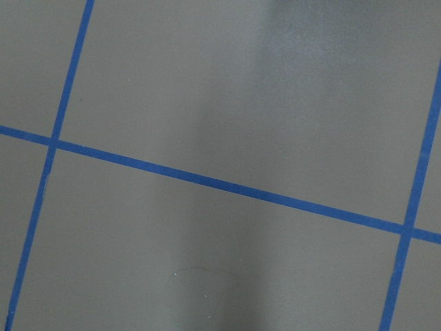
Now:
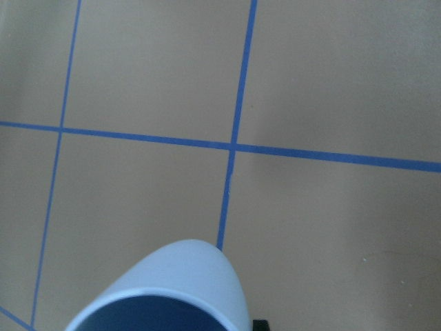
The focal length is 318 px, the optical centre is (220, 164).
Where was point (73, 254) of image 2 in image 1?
out of view
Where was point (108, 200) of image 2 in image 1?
out of view
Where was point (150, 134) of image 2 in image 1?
out of view
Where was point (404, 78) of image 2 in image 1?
[239, 65]
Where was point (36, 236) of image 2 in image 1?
out of view
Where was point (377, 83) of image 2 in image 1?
[215, 65]
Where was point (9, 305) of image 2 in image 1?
out of view
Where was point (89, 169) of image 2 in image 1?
out of view
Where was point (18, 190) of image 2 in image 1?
out of view
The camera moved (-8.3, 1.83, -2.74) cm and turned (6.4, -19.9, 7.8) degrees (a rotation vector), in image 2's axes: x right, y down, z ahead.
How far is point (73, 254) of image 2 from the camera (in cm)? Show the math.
Same point in image 1: out of view, so can't triangulate
Depth by eye: about 60.6 cm
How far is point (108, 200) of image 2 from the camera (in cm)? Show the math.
Same point in image 1: out of view, so can't triangulate
Depth by eye: about 58.2 cm
